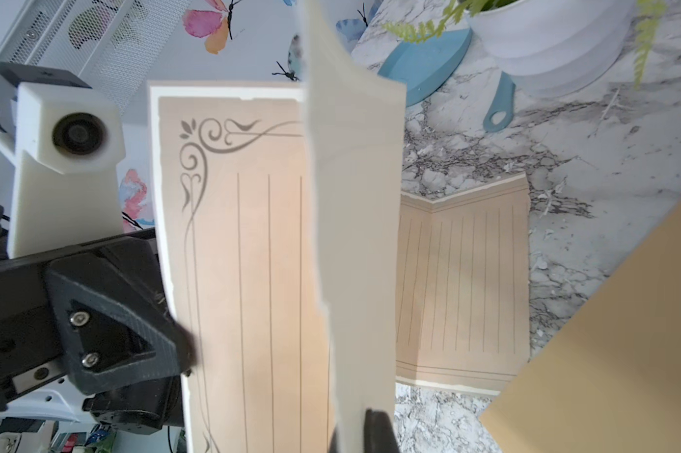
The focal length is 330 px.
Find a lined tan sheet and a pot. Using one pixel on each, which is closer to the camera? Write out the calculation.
Lined tan sheet: at (464, 349), depth ≈ 28.0 cm
Pot: at (552, 38), depth ≈ 25.4 cm
Comparison: 25.4 < 28.0
Closer: pot
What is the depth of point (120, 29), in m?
0.413
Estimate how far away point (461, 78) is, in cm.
42.0
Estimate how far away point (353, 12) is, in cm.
71.2
